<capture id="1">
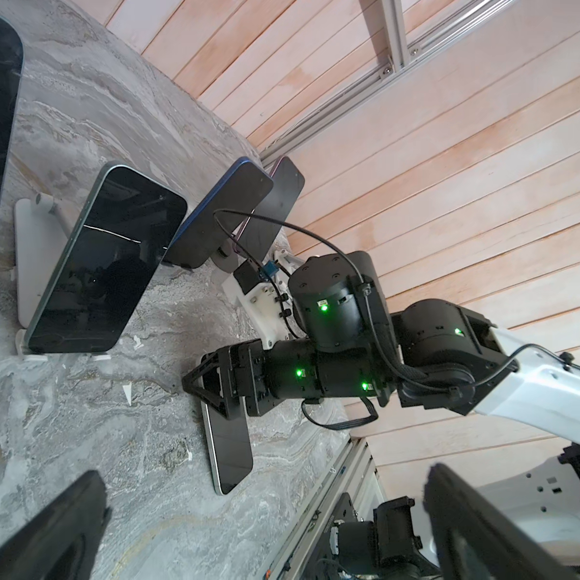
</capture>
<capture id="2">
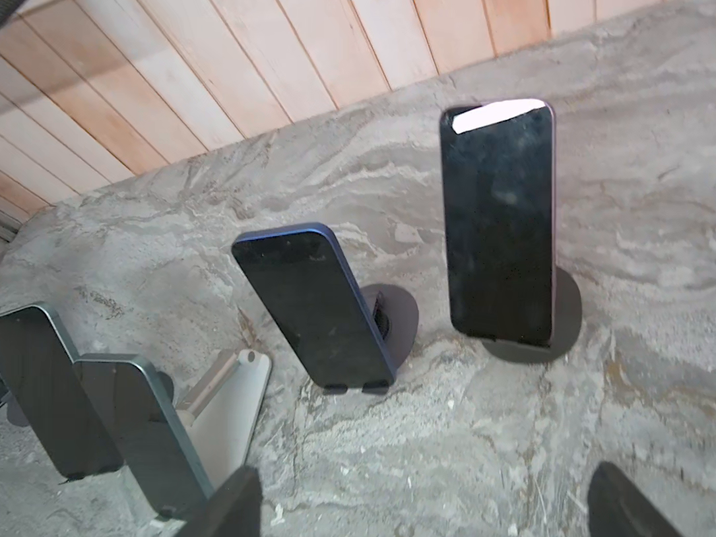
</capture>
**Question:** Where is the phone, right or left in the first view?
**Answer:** Left.

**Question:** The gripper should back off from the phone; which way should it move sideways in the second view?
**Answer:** Left.

